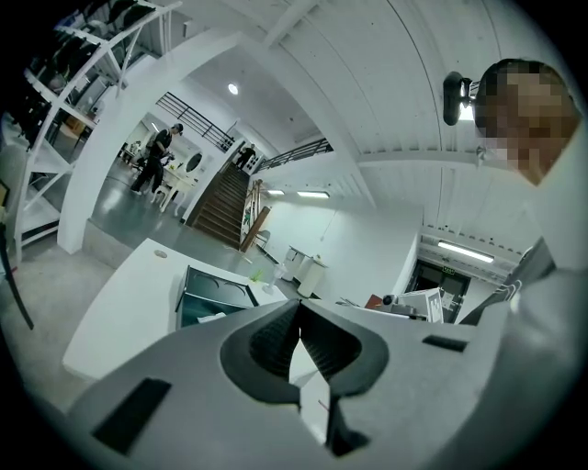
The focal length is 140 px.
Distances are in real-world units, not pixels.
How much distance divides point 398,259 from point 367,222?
3.273ft

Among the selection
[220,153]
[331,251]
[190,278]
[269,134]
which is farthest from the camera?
[269,134]

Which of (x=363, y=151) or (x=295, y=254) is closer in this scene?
(x=363, y=151)

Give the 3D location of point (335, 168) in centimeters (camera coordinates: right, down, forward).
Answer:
(75.9, -121.0, 239.7)

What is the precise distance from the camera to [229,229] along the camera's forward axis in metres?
3.257

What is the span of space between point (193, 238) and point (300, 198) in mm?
3514

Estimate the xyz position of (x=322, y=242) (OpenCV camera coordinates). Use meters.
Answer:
(0.680, 0.239, 3.338)

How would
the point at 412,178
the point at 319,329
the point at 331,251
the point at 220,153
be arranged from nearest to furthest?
the point at 319,329
the point at 412,178
the point at 331,251
the point at 220,153

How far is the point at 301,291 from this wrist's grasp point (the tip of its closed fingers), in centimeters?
277.0

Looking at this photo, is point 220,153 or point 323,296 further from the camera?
point 220,153

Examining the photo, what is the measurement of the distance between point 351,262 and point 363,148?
2.089 metres

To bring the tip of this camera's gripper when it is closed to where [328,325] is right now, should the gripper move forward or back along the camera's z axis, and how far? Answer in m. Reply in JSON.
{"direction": "back", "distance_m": 0.038}

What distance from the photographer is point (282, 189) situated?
16.234ft

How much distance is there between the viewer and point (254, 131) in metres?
6.039

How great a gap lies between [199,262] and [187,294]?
1.182ft

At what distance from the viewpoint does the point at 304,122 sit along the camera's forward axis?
4918mm

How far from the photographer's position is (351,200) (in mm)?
3287

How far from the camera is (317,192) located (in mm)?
3374

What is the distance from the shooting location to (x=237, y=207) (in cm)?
403.4

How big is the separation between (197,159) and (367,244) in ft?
13.967

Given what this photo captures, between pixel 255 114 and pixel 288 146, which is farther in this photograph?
pixel 288 146

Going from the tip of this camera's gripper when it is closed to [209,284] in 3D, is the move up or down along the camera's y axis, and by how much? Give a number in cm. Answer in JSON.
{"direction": "down", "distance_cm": 10.7}

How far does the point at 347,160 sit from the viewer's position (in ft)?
6.433

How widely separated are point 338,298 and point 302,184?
10.812ft

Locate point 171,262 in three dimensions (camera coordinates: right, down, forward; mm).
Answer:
(-486, 118, 432)

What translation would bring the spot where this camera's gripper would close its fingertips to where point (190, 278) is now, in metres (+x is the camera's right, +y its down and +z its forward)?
(-0.310, 0.079, 0.225)

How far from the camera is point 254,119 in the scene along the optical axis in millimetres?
5337
